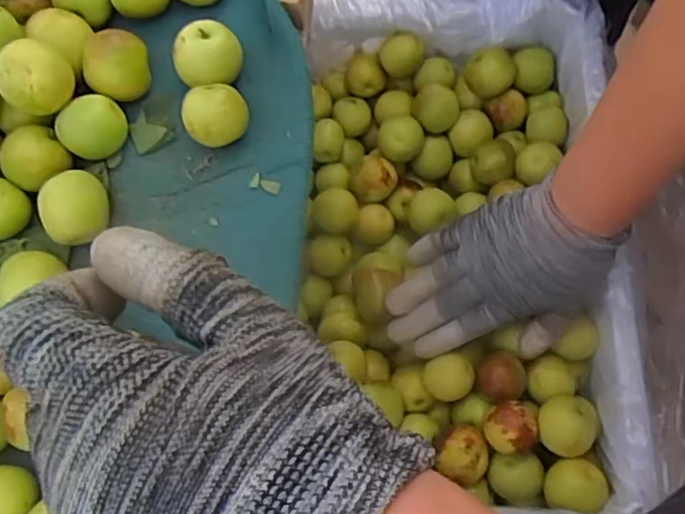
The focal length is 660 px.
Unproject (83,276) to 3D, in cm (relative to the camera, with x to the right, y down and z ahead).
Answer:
(-7.4, 0.6, 19.0)

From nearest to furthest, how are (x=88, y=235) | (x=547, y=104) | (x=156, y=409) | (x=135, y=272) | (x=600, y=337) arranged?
(x=156, y=409) < (x=135, y=272) < (x=88, y=235) < (x=600, y=337) < (x=547, y=104)

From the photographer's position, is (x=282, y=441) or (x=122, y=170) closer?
(x=282, y=441)

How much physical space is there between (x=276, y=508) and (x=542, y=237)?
31.2 cm

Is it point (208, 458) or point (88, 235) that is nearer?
point (208, 458)

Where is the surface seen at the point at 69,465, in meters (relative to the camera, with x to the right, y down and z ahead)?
(-0.061, 0.047, 0.148)

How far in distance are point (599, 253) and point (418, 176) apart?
0.200 m

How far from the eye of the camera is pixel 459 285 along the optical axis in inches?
18.22

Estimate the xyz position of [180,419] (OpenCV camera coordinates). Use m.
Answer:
(-0.036, 0.036, 0.146)

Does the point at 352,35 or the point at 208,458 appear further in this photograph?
the point at 352,35

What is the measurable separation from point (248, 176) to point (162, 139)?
0.187ft

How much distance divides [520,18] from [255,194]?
0.293m

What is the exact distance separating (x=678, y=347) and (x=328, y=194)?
0.961ft

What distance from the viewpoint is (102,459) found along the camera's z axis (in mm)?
145

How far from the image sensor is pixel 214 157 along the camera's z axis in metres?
0.372

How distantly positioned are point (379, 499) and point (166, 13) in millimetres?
338

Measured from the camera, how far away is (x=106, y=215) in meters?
0.361

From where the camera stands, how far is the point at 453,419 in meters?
0.493

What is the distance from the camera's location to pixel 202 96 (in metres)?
0.355

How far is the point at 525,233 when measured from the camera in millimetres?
426

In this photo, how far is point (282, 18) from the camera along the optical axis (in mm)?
382

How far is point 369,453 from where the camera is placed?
160 mm

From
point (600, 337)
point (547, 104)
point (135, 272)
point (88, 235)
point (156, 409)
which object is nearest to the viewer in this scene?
point (156, 409)
